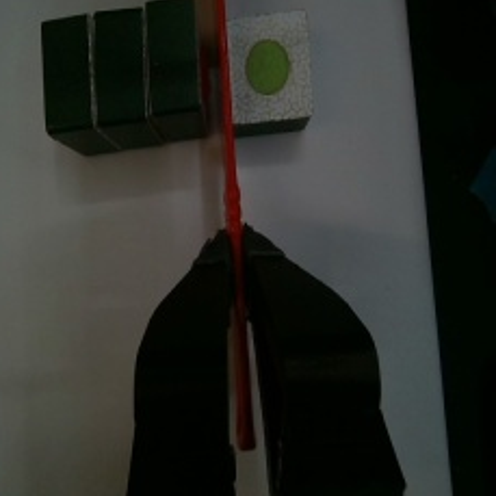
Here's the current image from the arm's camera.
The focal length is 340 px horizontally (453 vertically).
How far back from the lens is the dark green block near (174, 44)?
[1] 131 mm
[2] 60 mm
1
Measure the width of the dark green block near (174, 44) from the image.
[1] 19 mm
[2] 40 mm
1
